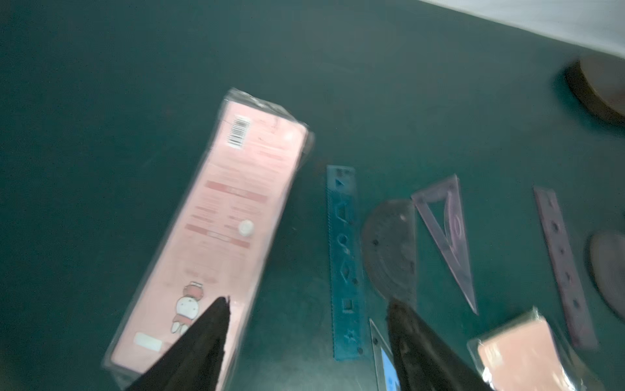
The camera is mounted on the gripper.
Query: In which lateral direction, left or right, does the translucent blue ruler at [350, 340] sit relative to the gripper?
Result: Confirmed: right.
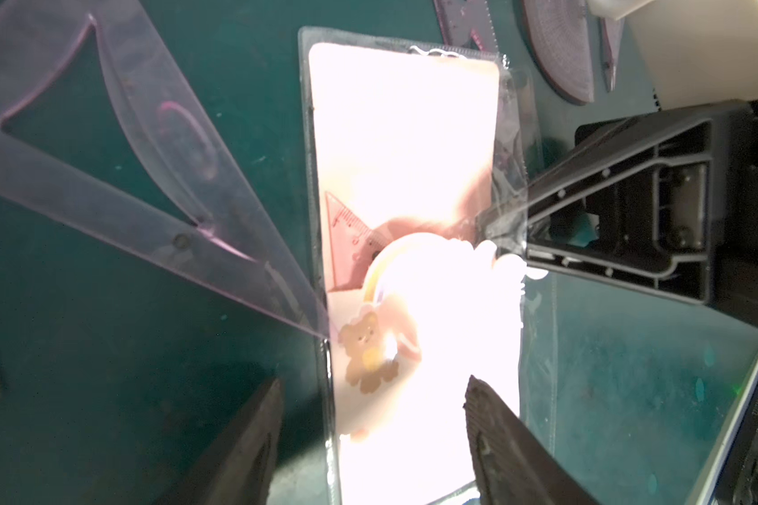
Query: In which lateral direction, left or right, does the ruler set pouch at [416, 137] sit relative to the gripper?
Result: Confirmed: right.
